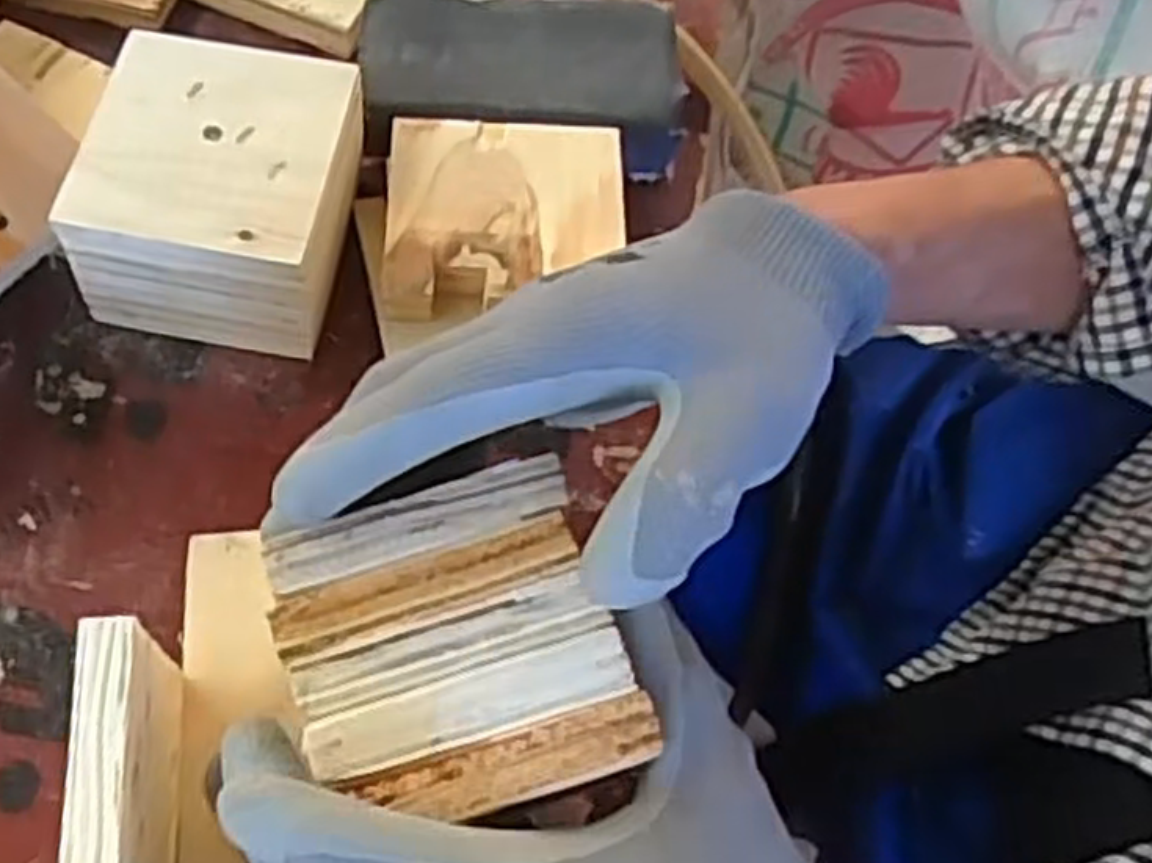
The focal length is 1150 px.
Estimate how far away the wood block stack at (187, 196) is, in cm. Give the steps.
Opposite edges: (232, 44), (178, 340)
Real size: about 11.5 cm
Apparent size = sqrt((232 - 178)^2 + (340 - 44)^2) = 301 px
Distance from the camera = focal length * real size / apparent size = 1150 * 11.5 / 301 = 43.9 cm
